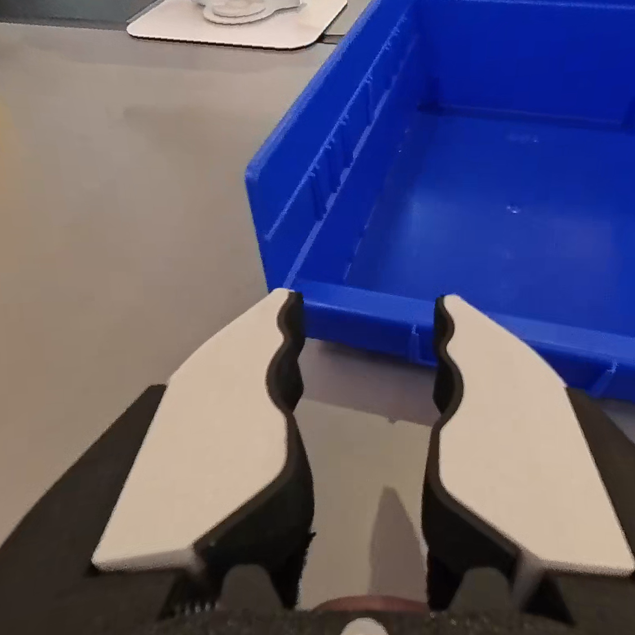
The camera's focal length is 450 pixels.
pixel [269, 550]/pixel [269, 102] closer to camera: pixel [269, 550]
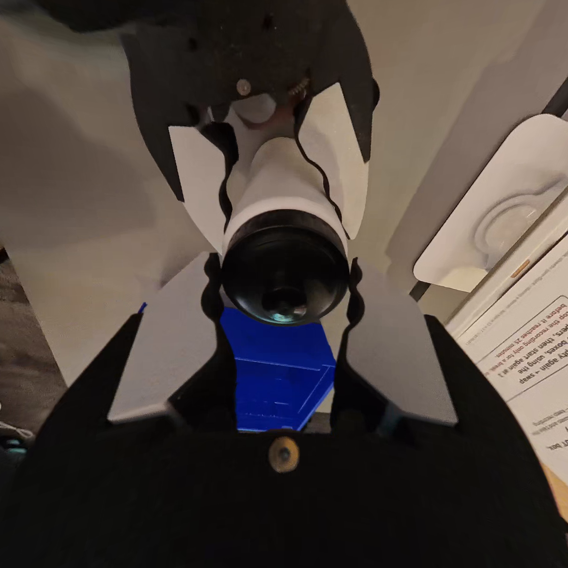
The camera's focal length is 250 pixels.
pixel [380, 468]/pixel [338, 1] closer to camera: pixel [380, 468]
